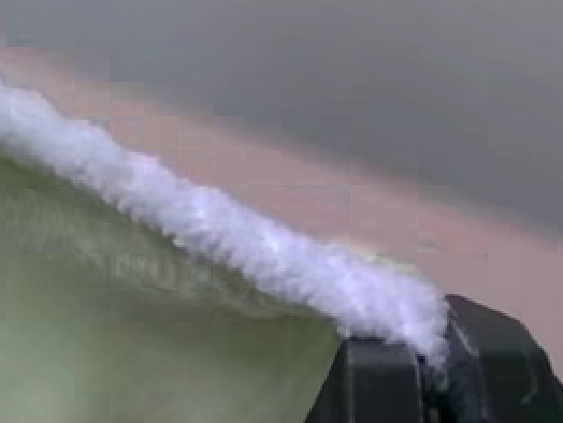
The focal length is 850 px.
<question>How far back from the lens is the white edging @ (372, 297)?</question>
<answer>9 centimeters</answer>
